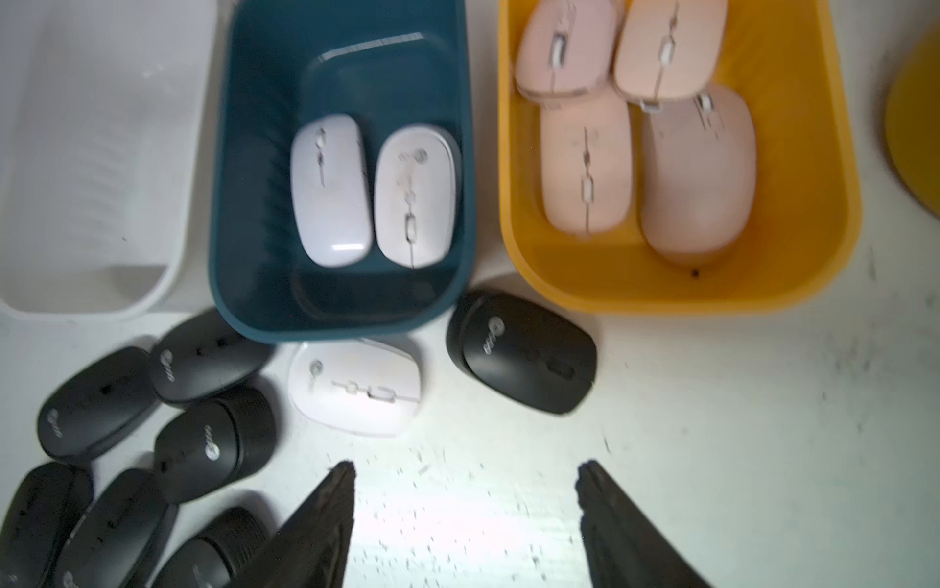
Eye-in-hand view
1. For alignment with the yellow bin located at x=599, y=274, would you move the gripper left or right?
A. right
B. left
A
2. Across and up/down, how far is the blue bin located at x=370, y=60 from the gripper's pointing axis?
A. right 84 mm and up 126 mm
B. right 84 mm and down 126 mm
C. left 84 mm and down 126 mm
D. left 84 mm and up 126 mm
D
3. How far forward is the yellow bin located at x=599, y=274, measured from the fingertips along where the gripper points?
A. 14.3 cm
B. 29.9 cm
A
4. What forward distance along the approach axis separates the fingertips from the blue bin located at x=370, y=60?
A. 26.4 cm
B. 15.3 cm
A
